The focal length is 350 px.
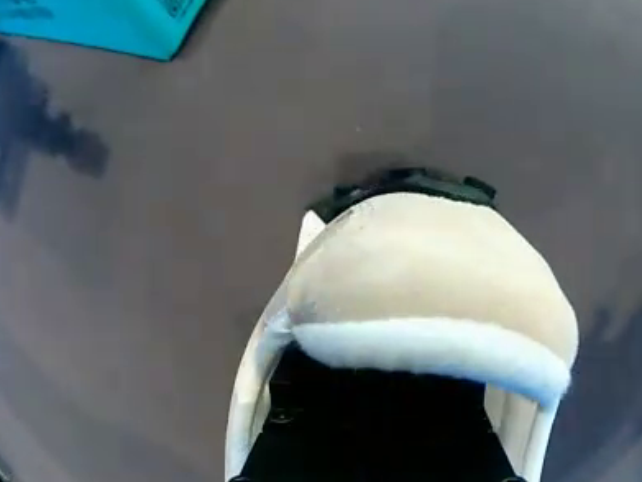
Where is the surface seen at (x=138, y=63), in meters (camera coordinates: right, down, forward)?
(-0.120, -0.104, 0.175)

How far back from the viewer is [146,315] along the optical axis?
178 mm

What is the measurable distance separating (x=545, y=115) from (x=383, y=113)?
0.278 ft

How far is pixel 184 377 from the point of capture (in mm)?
175

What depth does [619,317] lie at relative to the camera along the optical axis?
0.443 ft

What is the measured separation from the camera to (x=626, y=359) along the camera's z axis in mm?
135

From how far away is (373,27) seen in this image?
0.496ft

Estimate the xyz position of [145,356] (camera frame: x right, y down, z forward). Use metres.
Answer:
(-0.106, 0.071, 0.180)

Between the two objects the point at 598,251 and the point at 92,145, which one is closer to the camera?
the point at 598,251

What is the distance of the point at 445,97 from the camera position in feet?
0.482

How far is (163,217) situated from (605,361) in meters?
0.256

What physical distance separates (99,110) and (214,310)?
147 mm

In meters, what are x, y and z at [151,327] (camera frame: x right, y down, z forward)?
(-0.097, 0.051, 0.177)

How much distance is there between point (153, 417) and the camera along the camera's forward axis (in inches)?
7.17

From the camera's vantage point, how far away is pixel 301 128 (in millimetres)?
159

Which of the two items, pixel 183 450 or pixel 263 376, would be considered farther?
pixel 183 450

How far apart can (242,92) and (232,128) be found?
20 mm

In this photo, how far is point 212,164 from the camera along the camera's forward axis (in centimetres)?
16.7

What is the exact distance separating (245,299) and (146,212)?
2.88 inches

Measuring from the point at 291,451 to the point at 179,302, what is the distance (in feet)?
0.422

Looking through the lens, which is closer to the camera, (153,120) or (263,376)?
(263,376)
